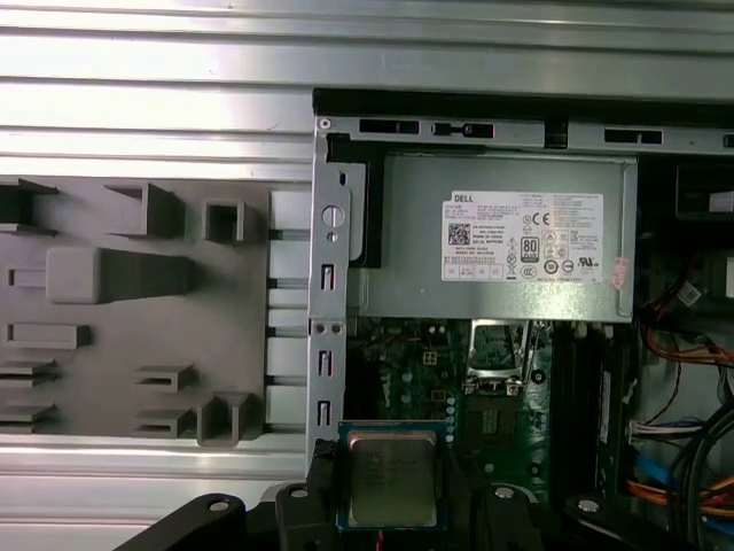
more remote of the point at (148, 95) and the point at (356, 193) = point at (148, 95)
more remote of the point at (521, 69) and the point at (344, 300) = point at (521, 69)
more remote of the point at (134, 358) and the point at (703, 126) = point at (134, 358)
